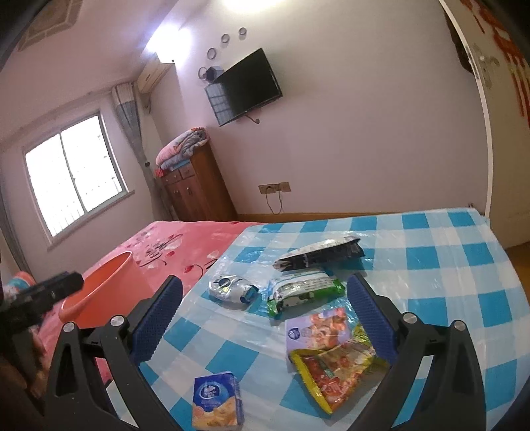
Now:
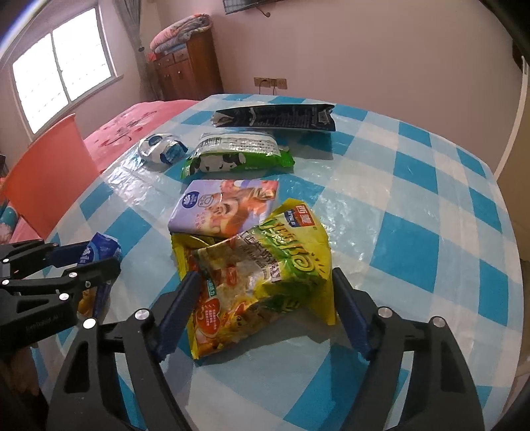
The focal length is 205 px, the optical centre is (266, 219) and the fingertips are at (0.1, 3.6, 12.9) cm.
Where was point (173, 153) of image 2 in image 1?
[250, 294]
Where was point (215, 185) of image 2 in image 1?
[306, 320]
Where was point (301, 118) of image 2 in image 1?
[339, 253]
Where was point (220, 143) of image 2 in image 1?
[293, 288]
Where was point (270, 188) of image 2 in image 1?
[342, 313]
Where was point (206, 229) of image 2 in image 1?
[316, 347]
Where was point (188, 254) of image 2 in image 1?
[305, 359]
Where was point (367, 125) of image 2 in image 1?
[380, 233]
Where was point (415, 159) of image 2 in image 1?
[419, 247]
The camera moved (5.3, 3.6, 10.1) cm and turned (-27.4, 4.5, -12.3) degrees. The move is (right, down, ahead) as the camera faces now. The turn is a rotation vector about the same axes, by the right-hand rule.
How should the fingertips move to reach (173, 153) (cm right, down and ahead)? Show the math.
In image 1: (250, 294)
Lens distortion: too large to triangulate
Estimated depth ≈ 22.1 cm
Right of the camera ≈ -11.3 cm
Down from the camera ≈ -8.1 cm
From the fingertips = (right, down, depth) - fingertips = (-11.3, -8.1, 22.1) - (0.1, 3.6, 12.9) = (-11.4, -11.7, 9.2) cm
Between the fingers? no
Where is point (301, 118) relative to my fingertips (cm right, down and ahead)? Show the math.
In image 1: (339, 253)
Lens distortion: too large to triangulate
Estimated depth ≈ 19.3 cm
Right of the camera ≈ 3.6 cm
Down from the camera ≈ -10.5 cm
From the fingertips = (right, down, depth) - fingertips = (3.6, -10.5, 19.3) - (0.1, 3.6, 12.9) = (3.5, -14.1, 6.4) cm
Between the fingers? no
